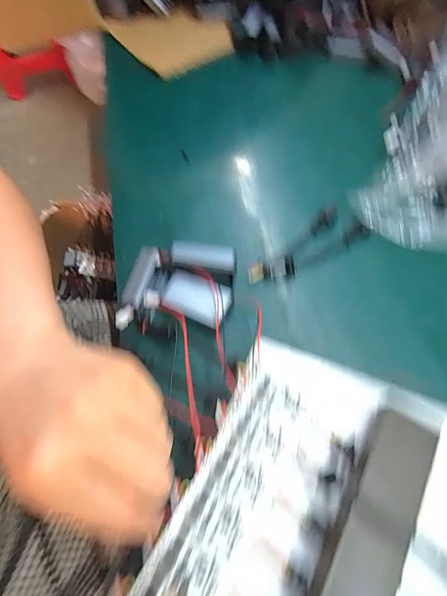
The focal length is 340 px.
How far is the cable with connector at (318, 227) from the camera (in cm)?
29.4
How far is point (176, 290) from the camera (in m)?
0.248
